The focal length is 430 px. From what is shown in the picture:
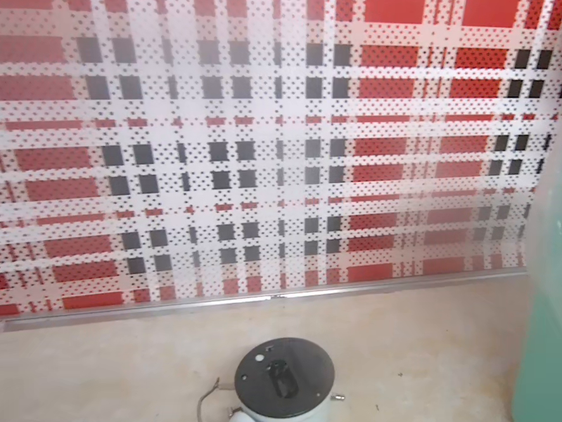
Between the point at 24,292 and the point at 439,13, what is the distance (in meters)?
0.573

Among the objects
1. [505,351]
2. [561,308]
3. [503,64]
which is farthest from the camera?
[503,64]

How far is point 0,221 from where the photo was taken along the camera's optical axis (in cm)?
52.3

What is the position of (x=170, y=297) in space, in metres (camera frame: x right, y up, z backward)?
(-0.140, -0.109, -0.594)

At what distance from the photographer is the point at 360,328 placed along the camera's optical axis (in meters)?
0.492

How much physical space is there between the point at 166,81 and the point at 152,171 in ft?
0.321

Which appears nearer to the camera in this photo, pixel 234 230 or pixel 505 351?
pixel 505 351

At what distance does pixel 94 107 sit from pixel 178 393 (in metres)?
0.284

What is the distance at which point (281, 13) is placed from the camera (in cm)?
45.4

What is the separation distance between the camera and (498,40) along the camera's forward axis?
18.87 inches

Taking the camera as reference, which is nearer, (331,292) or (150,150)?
(150,150)

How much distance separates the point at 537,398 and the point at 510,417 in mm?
71

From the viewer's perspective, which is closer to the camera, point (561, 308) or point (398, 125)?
point (561, 308)

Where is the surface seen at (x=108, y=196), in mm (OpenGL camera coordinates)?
(-189, 14, -524)

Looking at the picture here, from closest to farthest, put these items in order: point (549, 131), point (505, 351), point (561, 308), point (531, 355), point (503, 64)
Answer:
1. point (561, 308)
2. point (531, 355)
3. point (505, 351)
4. point (503, 64)
5. point (549, 131)

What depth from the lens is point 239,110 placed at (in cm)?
49.5

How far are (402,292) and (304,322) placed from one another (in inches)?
5.59

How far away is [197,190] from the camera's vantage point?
53.3 cm

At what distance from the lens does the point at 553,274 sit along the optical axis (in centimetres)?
23.3

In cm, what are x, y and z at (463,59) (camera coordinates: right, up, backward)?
(22.0, 16.8, -48.8)

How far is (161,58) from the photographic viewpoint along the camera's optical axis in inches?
18.31

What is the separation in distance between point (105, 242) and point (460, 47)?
0.473 metres

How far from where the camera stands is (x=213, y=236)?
22.21 inches
